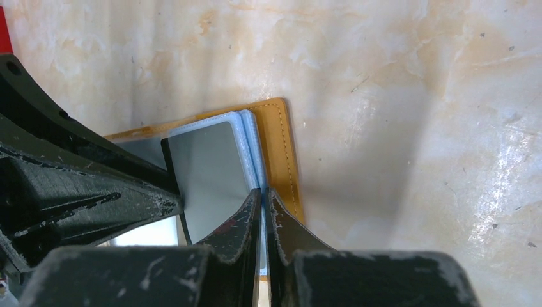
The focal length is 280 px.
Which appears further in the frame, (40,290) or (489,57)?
(489,57)

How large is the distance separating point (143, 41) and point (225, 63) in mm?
74

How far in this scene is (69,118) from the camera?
0.521 ft

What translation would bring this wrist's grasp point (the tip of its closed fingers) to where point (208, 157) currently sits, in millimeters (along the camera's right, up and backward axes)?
(-33, 20, -13)

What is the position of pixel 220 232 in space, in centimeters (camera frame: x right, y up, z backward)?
(-1.6, -2.4, -8.7)

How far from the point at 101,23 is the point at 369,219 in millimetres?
234

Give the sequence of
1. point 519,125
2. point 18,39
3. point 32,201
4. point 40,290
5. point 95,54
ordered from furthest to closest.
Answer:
1. point 18,39
2. point 95,54
3. point 32,201
4. point 519,125
5. point 40,290

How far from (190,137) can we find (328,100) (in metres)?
0.084

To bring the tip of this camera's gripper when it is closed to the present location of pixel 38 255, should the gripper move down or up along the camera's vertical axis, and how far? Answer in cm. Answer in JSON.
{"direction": "down", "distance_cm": 3.3}

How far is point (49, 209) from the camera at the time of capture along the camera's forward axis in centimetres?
14.5

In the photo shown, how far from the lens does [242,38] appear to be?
0.153m

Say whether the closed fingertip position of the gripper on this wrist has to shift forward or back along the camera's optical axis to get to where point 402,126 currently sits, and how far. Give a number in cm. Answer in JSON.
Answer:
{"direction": "back", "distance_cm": 2.8}

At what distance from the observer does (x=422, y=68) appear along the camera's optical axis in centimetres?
11.4

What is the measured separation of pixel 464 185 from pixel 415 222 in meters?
0.026

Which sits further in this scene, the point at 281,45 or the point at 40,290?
the point at 281,45

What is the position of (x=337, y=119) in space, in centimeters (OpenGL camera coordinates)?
(3.2, 1.8, -13.4)

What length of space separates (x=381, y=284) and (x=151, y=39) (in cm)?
20.4

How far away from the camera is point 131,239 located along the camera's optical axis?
0.754 feet

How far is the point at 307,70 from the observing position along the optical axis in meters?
0.138

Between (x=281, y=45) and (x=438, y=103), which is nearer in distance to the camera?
(x=438, y=103)

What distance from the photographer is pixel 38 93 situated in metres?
0.152

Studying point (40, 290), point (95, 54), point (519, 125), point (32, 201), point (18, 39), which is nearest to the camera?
point (40, 290)

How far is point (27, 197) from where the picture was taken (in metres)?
0.140

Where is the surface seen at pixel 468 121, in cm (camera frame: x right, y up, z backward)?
(7.9, 1.3, -10.9)

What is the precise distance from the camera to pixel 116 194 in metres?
0.153

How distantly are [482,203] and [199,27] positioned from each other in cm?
17.0

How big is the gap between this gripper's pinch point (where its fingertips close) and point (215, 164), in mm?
34
